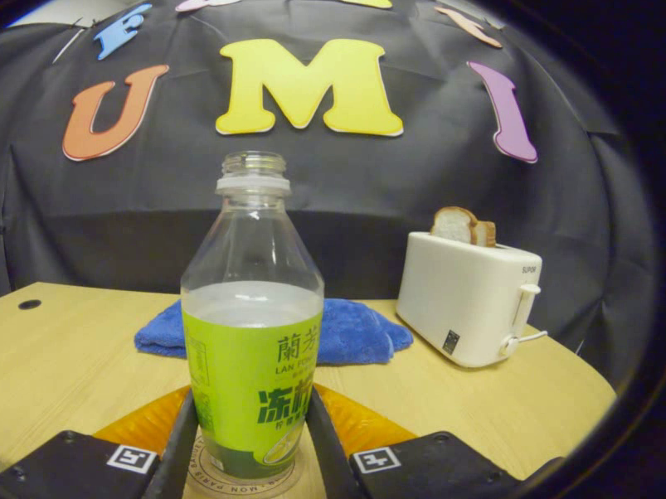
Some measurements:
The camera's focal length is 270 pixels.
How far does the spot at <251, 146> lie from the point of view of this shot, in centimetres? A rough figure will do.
roughly 45 cm
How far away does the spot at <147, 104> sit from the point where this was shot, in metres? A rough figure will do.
roughly 0.42 m
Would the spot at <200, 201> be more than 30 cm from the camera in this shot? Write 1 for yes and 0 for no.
1
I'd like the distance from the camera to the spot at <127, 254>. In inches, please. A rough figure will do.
roughly 17 in
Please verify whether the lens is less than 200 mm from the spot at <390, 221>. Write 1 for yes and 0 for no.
0
